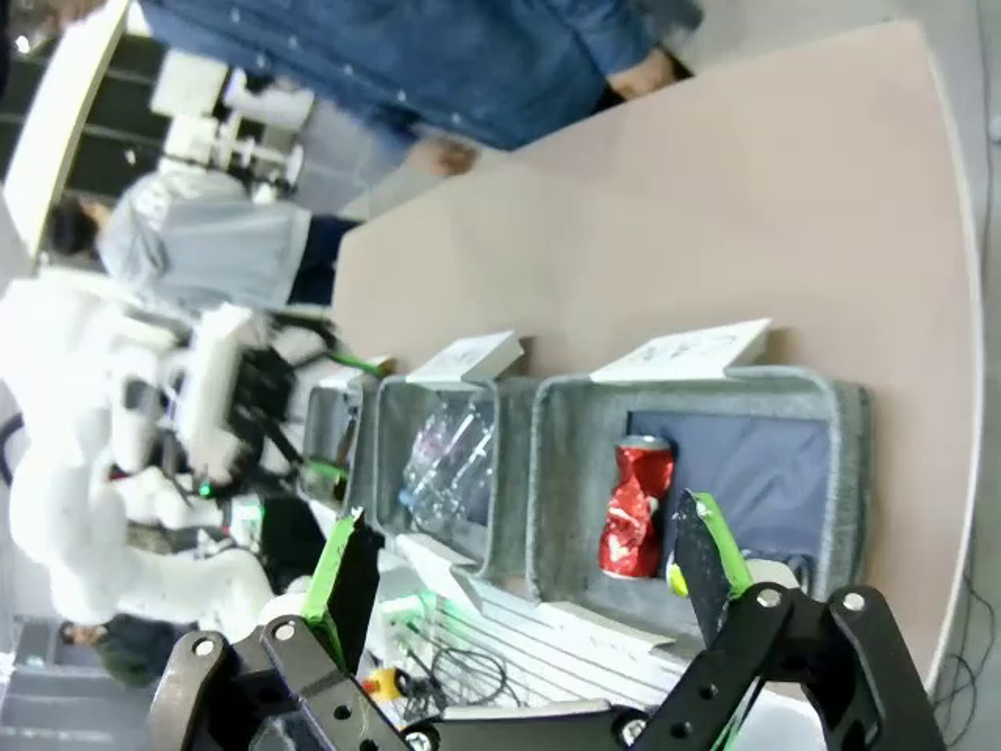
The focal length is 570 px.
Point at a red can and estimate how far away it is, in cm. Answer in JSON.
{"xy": [634, 510], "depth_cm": 49.9}
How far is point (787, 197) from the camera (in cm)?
45.2
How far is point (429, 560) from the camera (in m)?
0.66
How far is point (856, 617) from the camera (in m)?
0.09
